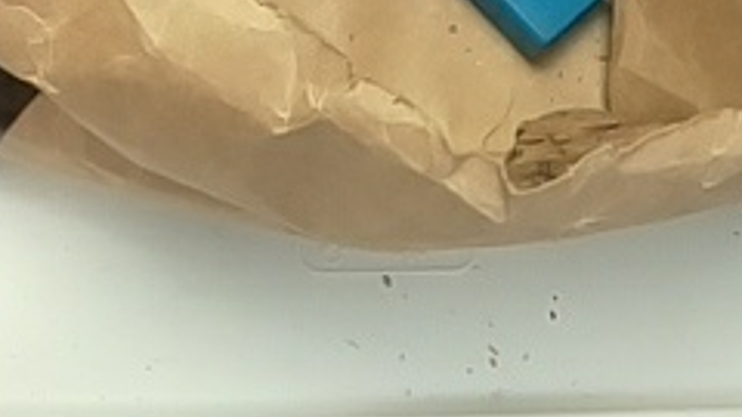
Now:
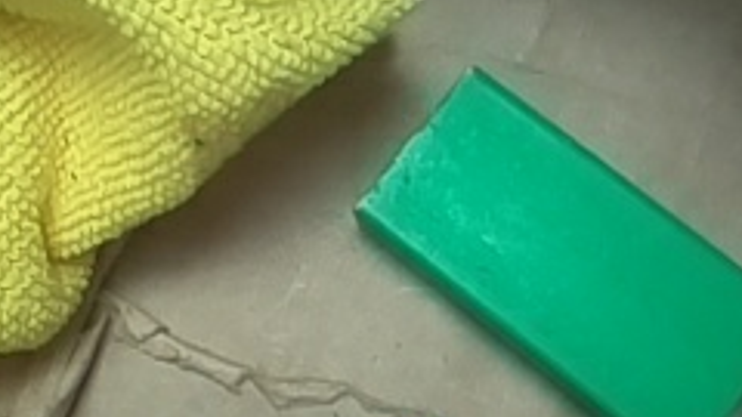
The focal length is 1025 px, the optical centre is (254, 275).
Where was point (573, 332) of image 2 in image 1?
out of view
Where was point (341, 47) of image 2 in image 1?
out of view
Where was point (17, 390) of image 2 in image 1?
out of view
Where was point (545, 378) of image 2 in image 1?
out of view
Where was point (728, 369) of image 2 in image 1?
out of view
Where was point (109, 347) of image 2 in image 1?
out of view
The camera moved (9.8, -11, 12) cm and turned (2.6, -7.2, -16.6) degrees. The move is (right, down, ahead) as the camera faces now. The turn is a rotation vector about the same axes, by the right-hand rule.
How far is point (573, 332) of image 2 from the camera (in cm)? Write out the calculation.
Match in image 1: out of view, so can't triangulate
Depth by eye ≈ 14.6 cm
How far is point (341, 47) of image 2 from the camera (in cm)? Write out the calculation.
Match in image 1: out of view, so can't triangulate
Depth by eye ≈ 12.5 cm
